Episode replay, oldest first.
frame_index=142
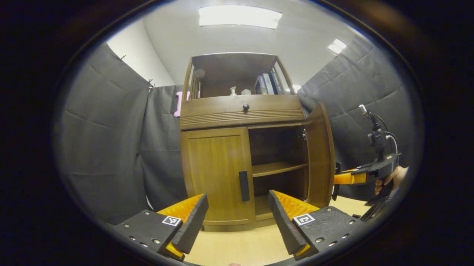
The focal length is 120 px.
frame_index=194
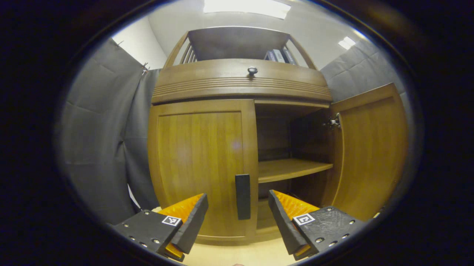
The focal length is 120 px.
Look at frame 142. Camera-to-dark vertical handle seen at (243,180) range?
0.427 m

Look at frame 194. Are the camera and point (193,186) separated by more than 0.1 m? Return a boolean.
true

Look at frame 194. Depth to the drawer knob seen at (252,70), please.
0.278 m

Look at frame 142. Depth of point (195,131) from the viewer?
0.450 m

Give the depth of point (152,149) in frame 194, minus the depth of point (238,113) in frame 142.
-0.214 m

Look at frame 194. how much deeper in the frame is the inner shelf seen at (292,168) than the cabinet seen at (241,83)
0.061 m

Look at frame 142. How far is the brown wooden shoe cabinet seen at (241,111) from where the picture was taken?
0.477 m

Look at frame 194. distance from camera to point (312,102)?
0.296 m

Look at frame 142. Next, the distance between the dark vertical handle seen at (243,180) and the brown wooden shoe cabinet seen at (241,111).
0.318 m

